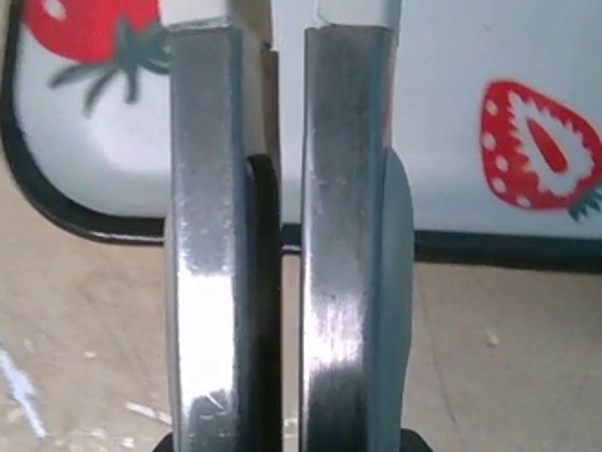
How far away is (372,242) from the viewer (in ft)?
0.238

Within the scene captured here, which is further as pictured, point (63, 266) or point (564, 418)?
point (63, 266)

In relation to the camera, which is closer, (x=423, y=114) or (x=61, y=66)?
(x=423, y=114)

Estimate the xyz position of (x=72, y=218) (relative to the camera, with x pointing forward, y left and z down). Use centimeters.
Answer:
(21.1, 6.8, -0.2)

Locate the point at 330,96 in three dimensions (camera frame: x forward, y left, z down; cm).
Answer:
(7.2, -0.3, -1.3)

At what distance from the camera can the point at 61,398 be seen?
220 millimetres

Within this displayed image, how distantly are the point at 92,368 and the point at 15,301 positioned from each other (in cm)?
3.5

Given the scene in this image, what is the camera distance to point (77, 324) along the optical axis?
22.1cm

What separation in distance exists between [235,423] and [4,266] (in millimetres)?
177

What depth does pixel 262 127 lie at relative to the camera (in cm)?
7.8

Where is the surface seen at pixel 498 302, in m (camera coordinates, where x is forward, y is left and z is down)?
(0.193, -0.053, 0.020)

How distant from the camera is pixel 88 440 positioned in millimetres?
217

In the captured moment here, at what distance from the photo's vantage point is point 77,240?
225 mm

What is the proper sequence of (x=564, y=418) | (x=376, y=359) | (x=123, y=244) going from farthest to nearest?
(x=123, y=244) → (x=564, y=418) → (x=376, y=359)

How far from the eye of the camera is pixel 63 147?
22.4cm

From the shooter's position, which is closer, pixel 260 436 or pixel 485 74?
pixel 260 436

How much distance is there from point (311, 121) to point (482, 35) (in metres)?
0.141

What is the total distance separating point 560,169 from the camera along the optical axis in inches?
7.46

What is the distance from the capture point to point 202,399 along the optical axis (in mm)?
77

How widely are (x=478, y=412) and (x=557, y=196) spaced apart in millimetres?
61

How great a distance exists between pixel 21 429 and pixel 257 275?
17.7 centimetres

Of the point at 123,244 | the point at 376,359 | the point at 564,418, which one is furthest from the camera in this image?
the point at 123,244

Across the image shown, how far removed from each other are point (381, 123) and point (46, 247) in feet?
0.588
